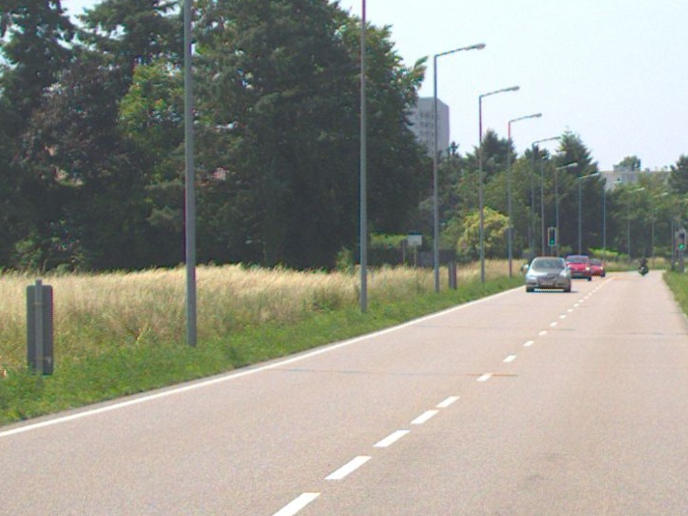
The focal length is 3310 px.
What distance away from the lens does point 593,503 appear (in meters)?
21.3

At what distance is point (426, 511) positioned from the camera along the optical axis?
813 inches

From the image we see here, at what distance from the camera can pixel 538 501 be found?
21.5m

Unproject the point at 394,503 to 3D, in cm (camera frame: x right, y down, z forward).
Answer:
(32, 157, 2124)

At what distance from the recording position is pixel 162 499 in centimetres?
2174

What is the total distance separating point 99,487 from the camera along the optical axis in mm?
22597

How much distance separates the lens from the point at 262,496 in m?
21.9

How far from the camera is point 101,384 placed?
37604 millimetres

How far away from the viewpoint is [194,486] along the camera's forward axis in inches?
901

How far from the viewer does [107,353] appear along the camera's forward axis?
45351mm
